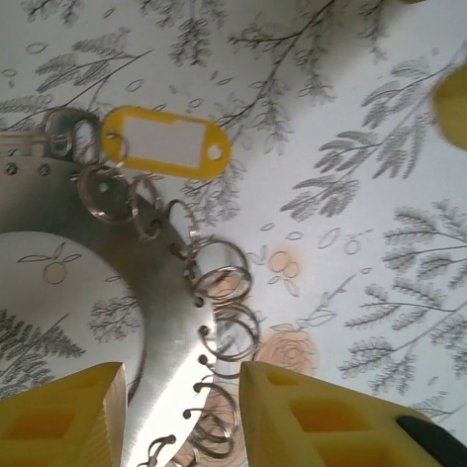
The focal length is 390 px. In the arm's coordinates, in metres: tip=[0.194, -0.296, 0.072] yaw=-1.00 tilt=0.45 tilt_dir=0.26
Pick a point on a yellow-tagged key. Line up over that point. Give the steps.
Yellow-tagged key: pixel (165, 143)
Going straight down, the gripper lands at: (161, 323)
Offset right in the image ≈ 0.002 m
Offset up in the image ≈ 0.068 m
Image right, in the arm's axes = (cos(yaw), sin(yaw)) = (cos(-1.00), sin(-1.00)) = (0.540, -0.841)
Image up, in the arm's axes = (-sin(yaw), cos(yaw)) = (0.841, 0.540)
Move = offset right * image right + offset up * image up = 0.002 * (0.540, -0.841) + 0.068 * (0.841, 0.540) = (0.058, 0.035) m
Target = tip + move = (0.194, -0.296) + (0.058, 0.035) = (0.252, -0.261) m
Distance to move = sqrt(0.058^2 + 0.035^2) = 0.068 m
Lined up already (within 0.02 m)? 0.068 >= 0.02, so no
